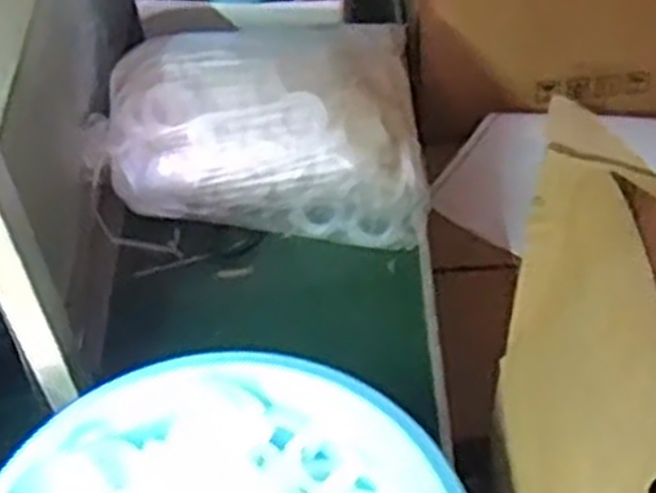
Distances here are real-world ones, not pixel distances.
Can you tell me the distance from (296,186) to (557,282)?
0.36 metres

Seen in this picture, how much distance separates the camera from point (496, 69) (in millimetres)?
1280

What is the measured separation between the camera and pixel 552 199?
2.485ft

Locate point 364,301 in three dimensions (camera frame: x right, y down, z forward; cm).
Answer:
(3.8, 5.7, 103.2)

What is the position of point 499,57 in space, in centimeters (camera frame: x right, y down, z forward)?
(22.0, -24.2, 127.7)

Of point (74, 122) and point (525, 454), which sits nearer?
point (525, 454)

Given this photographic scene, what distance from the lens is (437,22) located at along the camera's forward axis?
1.26 meters

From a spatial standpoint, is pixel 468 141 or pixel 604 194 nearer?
pixel 604 194

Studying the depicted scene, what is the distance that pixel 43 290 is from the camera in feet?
2.54

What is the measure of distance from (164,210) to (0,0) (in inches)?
11.14

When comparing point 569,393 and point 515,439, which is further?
point 515,439

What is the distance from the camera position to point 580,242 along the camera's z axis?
0.74 meters

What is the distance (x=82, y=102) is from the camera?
109.2 cm

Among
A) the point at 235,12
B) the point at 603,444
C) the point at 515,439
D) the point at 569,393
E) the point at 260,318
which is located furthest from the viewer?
the point at 235,12

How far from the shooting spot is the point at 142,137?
101.2 centimetres

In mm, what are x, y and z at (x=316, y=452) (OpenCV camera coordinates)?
(-10, 171, 814)

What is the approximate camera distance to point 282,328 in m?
1.03

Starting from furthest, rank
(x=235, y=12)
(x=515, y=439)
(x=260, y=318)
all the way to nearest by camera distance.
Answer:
(x=235, y=12), (x=260, y=318), (x=515, y=439)

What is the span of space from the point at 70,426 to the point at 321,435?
203mm

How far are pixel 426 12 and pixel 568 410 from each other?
0.68 metres

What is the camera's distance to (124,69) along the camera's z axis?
1079mm

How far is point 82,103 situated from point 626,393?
700mm

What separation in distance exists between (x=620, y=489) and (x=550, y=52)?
0.80 meters
